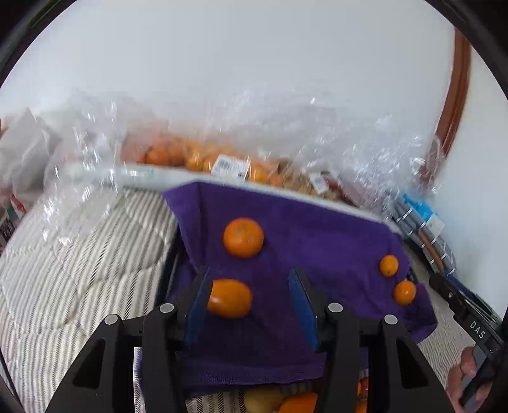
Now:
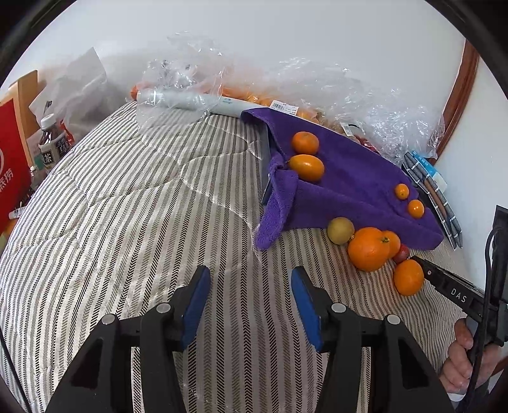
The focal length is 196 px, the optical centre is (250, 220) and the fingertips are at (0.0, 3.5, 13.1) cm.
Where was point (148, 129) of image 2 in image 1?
[64, 227]
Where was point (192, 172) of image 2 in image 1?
[89, 311]
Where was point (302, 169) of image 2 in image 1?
[216, 308]
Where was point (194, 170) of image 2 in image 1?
[91, 306]
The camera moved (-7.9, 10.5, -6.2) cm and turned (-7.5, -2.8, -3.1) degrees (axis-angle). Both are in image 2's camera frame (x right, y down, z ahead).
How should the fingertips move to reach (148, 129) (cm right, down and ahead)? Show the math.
Match in image 1: (64, 227)
Lens distortion: too large to triangulate
Depth: about 22.7 cm
Right of the camera: about -14.4 cm
Down from the camera: about -12.8 cm
Offset = (right, down, depth) - fingertips = (-14.4, -12.8, 22.7) - (0.0, 3.5, 13.1) = (-14.4, -16.3, 9.6) cm
Between the fingers? no
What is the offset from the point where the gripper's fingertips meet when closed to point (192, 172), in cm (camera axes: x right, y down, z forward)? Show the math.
Match in image 1: (89, 311)
Lens distortion: too large to triangulate
Depth: about 18.9 cm
Right of the camera: about -6.0 cm
Down from the camera: about -4.8 cm
Offset = (right, down, depth) - fingertips = (-6.0, -4.8, 18.9) - (0.0, 3.5, 13.1) = (-6.0, -8.3, 5.8) cm
Between the fingers? no
